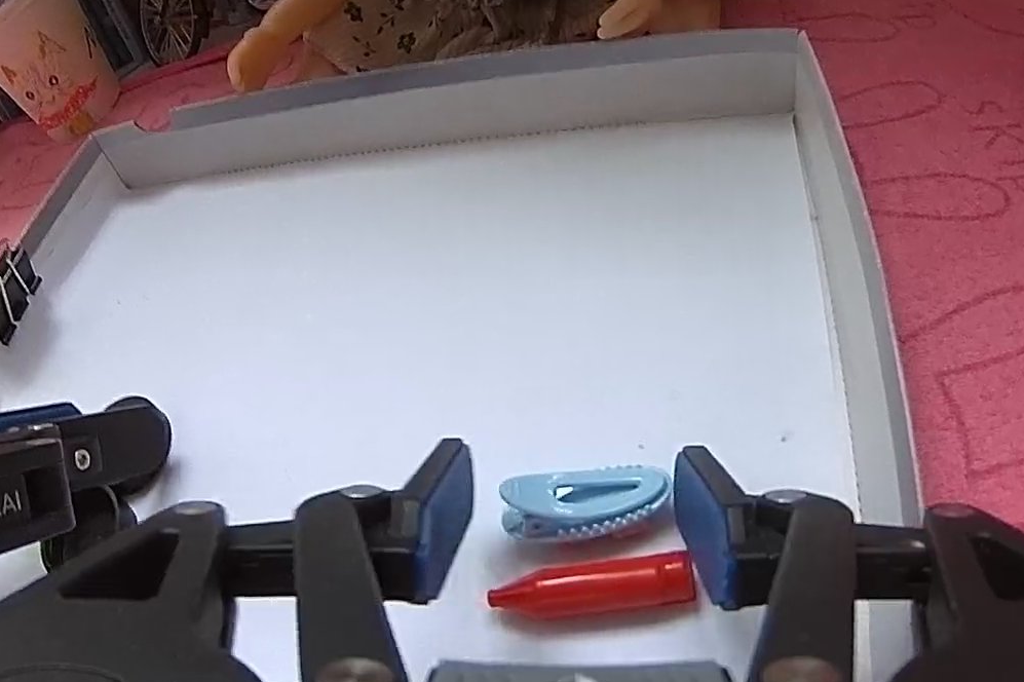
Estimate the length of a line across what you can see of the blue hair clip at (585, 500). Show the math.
Physical span ≈ 1.6 cm
Opposite edges: (583, 469), (589, 539)
Span in the image = √((589 − 583)² + (539 − 469)²) = 70 px
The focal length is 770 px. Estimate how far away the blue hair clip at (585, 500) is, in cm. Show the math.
Distance = focal length × physical span ÷ span in the image = 770 × 1.6 ÷ 70 = 17.6 cm
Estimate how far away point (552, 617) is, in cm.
16.3
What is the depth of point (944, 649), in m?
0.056
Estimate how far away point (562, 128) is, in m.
0.273
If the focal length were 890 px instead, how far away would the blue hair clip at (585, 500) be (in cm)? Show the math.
Distance = focal length × physical span ÷ span in the image = 890 × 1.6 ÷ 70 = 20.3 cm
